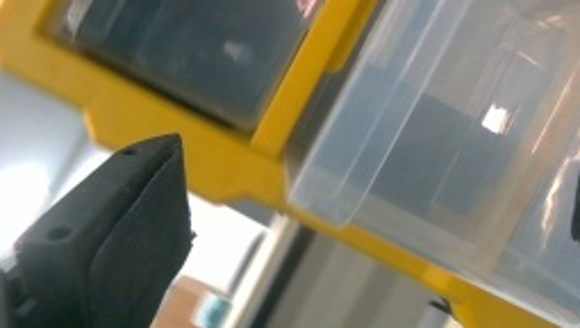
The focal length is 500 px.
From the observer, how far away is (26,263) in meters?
0.066

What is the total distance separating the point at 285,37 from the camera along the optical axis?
0.184 m

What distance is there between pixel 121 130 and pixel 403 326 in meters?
1.338

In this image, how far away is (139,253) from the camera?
8.0 centimetres

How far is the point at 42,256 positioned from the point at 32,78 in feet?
0.432

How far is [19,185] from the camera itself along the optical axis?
175.9cm

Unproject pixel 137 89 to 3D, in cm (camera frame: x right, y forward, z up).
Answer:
(-5.3, 17.8, 2.6)

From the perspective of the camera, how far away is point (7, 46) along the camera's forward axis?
175 mm

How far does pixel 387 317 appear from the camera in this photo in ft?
4.500

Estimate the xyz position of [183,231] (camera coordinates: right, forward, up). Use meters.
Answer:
(-0.020, 0.097, -0.013)

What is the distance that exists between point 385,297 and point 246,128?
1.267m

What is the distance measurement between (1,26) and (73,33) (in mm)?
23

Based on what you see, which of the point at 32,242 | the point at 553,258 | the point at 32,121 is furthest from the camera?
the point at 32,121

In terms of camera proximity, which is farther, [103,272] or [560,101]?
[560,101]

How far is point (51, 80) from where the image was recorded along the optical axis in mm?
177

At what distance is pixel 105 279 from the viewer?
2.77 inches

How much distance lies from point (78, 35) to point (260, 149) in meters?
0.076

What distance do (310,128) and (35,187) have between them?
180.5cm

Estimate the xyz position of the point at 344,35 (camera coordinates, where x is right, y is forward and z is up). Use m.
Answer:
(0.020, 0.179, 0.048)

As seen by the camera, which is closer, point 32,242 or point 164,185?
point 32,242

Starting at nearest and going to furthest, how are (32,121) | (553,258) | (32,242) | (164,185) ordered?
1. (32,242)
2. (164,185)
3. (553,258)
4. (32,121)

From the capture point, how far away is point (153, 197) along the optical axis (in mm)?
85

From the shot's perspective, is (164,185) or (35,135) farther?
(35,135)
